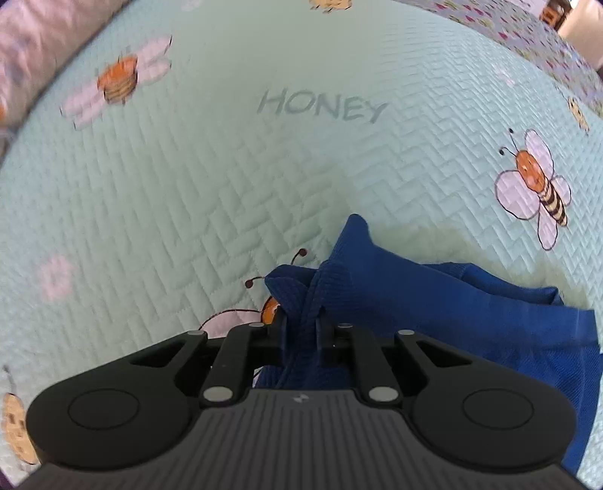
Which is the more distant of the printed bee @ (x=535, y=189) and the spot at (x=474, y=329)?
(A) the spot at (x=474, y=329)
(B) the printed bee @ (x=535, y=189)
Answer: B
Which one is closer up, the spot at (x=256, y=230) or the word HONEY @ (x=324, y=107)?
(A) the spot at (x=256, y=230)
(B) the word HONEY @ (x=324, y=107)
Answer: A
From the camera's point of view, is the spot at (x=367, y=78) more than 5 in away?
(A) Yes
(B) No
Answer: A
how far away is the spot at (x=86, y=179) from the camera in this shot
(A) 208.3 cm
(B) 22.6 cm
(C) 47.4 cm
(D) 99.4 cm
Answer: B
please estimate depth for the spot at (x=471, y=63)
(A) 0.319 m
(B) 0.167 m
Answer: A
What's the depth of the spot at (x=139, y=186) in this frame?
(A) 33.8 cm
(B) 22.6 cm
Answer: B
